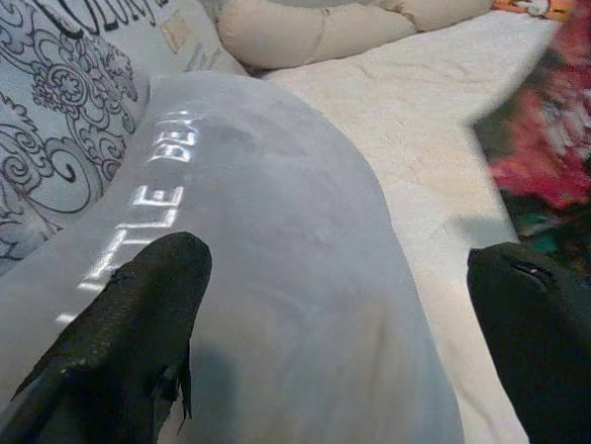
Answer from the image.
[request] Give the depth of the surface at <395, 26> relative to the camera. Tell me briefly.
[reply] 1.098 m.
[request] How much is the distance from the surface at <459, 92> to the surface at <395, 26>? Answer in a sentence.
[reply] That's roughly 0.465 m.
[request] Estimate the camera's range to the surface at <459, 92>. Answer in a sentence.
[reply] I'd estimate 0.735 m.
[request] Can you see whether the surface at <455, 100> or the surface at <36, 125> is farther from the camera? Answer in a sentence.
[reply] That would be the surface at <455, 100>.
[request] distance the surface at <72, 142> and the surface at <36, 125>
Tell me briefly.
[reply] About 0.026 m apart.
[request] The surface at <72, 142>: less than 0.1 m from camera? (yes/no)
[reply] No
